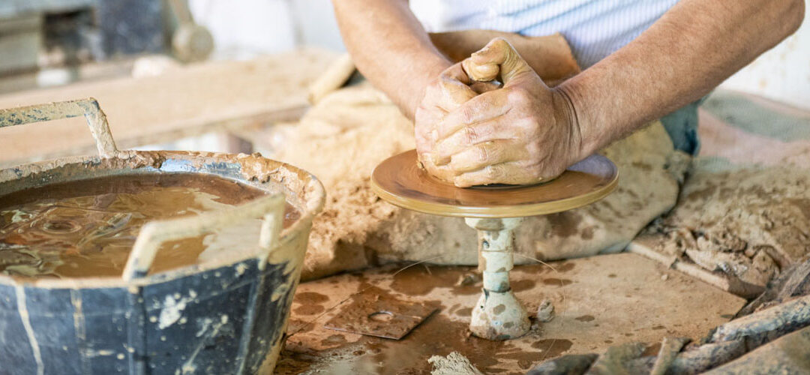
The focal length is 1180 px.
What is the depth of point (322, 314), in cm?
150.7
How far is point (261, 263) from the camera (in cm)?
113.1
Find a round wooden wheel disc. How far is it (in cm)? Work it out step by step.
Position in the image: (493, 199)
Edge pixels: (371, 186), (614, 189)
Span in the image = sqrt((614 - 371)^2 + (189 - 186)^2) = 243 px
True span ≈ 27.6 cm
Distance = focal length * true span / span in the image = 1180 * 27.6 / 243 = 134.0 cm
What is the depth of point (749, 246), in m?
1.62
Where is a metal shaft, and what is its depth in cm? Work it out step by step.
Position in the image: (496, 281)
Edge pixels: (493, 220), (500, 340)
Span in the image = sqrt((500 - 493)^2 + (340 - 220)^2) = 120 px
True span ≈ 14.4 cm
Distance = focal length * true span / span in the image = 1180 * 14.4 / 120 = 141.6 cm
